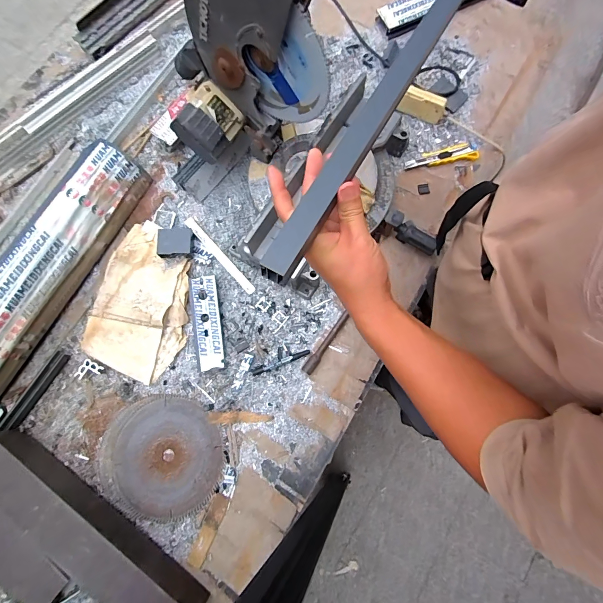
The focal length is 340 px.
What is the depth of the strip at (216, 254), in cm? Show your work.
Opposite edges: (186, 219), (252, 293)
True span across the view ~ 23.5 cm
Apparent span = sqrt((252 - 186)**2 + (293 - 219)**2) = 99 px
Distance from the camera = focal length * true span / apparent span = 340 * 23.5 / 99 = 80.7 cm
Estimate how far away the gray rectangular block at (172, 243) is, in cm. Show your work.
Opposite edges: (157, 241), (192, 241)
True span across the view ~ 8.2 cm
Apparent span = 192 - 157 = 35 px
Distance from the camera = focal length * true span / apparent span = 340 * 8.2 / 35 = 79.7 cm
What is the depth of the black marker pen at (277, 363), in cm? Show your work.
Opposite edges: (251, 373), (310, 351)
True span across the view ~ 13.8 cm
Apparent span = sqrt((310 - 251)**2 + (373 - 351)**2) = 63 px
Distance from the camera = focal length * true span / apparent span = 340 * 13.8 / 63 = 74.5 cm
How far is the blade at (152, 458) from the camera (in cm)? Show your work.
Opposite edges: (97, 458), (224, 458)
True span across the view ~ 27.1 cm
Apparent span = 224 - 97 = 127 px
Distance from the camera = focal length * true span / apparent span = 340 * 27.1 / 127 = 72.6 cm
